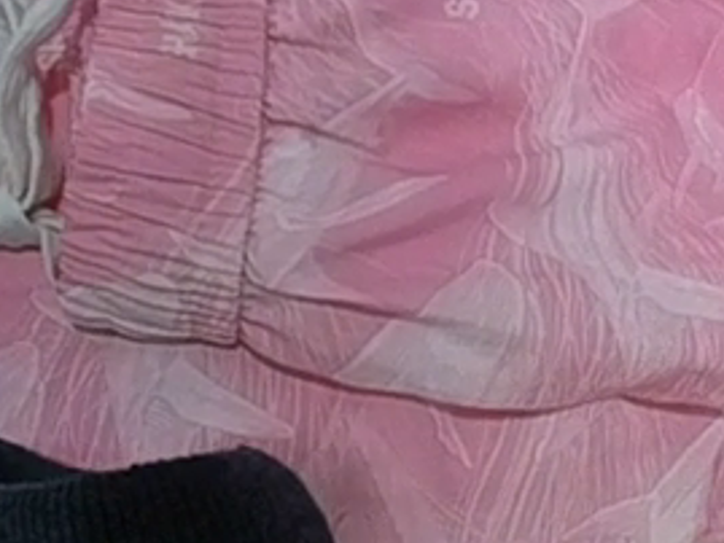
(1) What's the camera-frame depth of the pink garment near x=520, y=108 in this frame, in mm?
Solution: 216 millimeters
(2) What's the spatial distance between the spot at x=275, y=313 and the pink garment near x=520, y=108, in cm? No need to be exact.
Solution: 8 centimeters
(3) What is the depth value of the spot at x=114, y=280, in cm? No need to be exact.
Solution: 19 centimeters
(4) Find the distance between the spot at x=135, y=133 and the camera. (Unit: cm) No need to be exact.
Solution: 19 centimeters
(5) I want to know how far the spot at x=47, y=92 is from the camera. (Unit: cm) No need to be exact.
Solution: 19 centimeters
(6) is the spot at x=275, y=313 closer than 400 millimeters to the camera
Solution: yes
